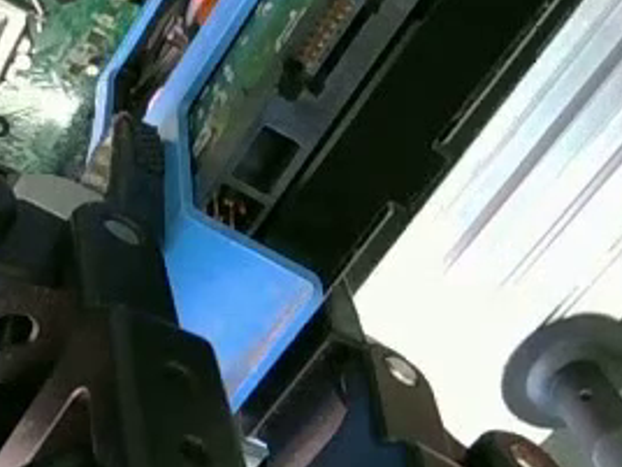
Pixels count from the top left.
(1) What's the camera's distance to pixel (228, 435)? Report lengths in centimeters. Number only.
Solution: 8.8
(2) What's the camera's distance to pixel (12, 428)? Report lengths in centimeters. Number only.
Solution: 10.5
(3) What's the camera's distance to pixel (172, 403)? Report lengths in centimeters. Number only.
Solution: 8.7
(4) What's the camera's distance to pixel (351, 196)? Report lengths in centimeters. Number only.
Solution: 14.3
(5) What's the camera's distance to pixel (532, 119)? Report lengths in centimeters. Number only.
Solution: 50.2
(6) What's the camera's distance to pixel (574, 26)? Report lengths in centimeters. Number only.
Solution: 48.2
